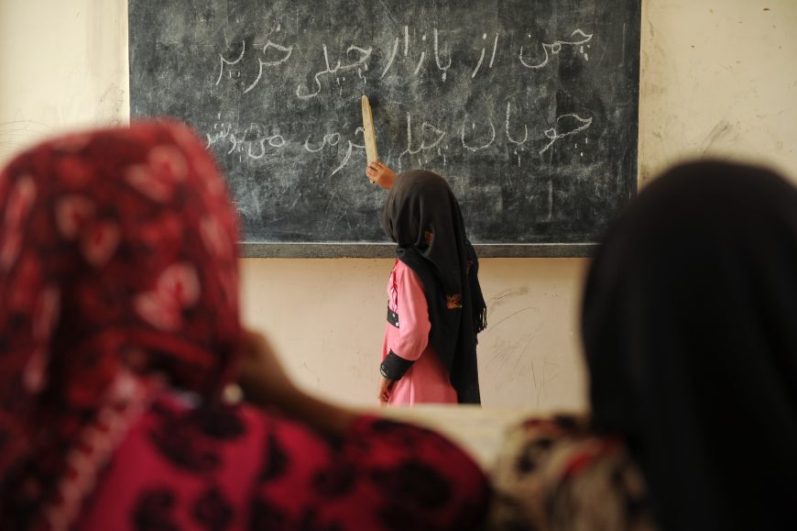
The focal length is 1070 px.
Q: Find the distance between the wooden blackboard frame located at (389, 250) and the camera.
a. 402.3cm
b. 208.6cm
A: a
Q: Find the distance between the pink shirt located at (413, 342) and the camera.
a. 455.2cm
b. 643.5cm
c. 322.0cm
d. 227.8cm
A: c
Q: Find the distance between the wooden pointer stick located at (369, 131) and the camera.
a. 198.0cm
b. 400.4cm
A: b
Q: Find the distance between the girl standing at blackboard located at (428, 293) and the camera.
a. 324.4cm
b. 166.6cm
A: a
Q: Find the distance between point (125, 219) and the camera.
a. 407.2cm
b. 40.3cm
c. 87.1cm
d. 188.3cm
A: d
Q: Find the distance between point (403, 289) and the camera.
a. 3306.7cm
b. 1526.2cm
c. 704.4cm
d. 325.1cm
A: d
